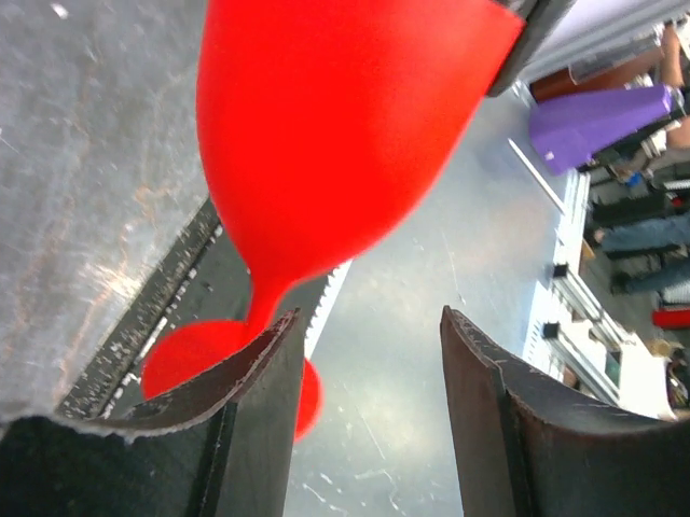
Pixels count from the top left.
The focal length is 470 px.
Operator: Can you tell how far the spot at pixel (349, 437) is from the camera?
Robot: 434 mm.
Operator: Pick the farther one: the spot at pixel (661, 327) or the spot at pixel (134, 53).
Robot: The spot at pixel (661, 327).
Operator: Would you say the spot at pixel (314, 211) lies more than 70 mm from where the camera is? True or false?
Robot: True.
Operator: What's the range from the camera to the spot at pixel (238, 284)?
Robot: 386 mm.
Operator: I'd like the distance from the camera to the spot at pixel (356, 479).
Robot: 430 mm.
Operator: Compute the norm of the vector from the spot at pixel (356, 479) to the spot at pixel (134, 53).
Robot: 403 mm.
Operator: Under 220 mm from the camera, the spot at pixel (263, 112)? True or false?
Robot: True.
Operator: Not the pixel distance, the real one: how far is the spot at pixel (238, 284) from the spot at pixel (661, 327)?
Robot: 4106 mm.
